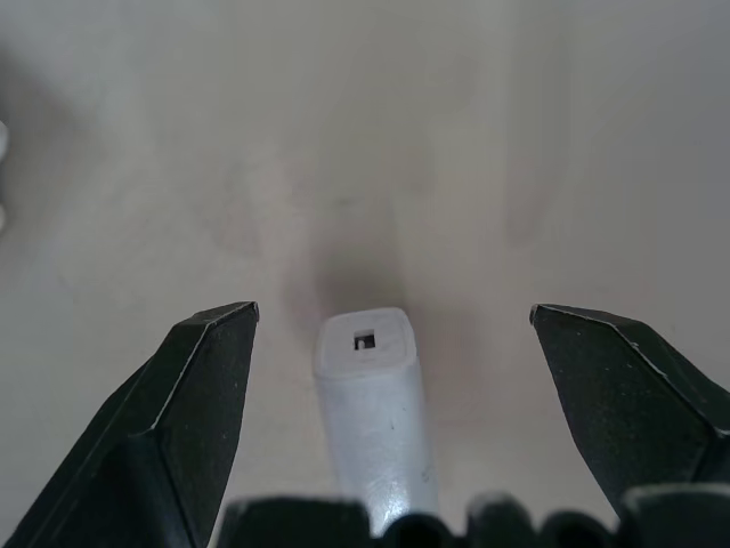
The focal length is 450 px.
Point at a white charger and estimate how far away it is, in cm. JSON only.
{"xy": [366, 359], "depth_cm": 9.6}
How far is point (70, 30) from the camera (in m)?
0.10
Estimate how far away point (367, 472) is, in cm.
9.8
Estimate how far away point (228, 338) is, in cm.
8.5
